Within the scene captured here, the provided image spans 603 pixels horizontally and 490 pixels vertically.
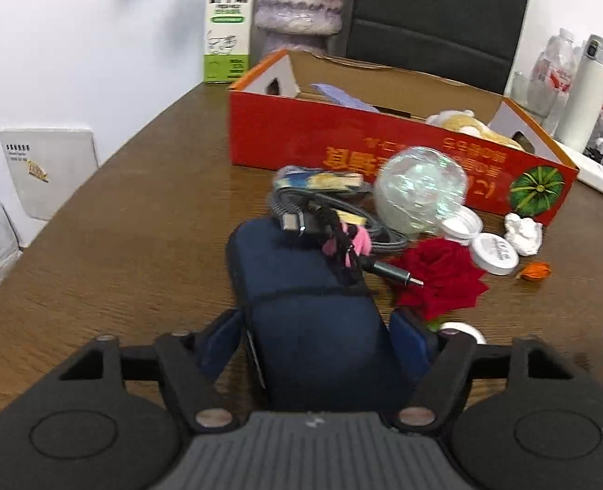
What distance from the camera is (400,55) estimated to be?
0.438 m

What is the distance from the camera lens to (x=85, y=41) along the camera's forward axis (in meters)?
0.554

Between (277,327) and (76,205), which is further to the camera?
(76,205)

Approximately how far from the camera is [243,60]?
488 millimetres

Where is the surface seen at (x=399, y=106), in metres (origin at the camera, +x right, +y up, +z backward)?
(0.139, 0.198, -0.456)

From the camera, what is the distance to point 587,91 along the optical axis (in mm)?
372

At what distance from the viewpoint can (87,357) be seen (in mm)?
82

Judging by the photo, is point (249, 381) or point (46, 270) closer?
point (249, 381)

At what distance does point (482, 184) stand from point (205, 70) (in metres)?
0.446

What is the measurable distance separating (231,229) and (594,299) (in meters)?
0.309

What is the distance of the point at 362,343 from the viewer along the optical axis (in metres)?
0.143

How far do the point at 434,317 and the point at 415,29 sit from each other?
42.4 cm

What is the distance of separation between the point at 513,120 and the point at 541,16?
306 millimetres

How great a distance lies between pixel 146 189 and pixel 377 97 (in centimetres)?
34.2

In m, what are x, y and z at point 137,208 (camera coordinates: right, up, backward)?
(-0.130, 0.028, -0.252)

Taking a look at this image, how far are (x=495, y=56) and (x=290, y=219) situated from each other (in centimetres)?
45.2

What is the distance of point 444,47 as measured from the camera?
416 mm

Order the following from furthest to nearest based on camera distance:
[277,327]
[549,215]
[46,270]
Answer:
[549,215] → [46,270] → [277,327]

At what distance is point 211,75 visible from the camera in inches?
19.60

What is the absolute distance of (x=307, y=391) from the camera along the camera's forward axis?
13.0 centimetres

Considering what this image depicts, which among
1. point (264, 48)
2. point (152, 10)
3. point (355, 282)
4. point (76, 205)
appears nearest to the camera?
point (355, 282)

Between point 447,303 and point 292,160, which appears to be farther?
point 292,160

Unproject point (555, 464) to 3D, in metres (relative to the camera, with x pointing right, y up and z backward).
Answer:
(0.042, -0.038, -0.037)
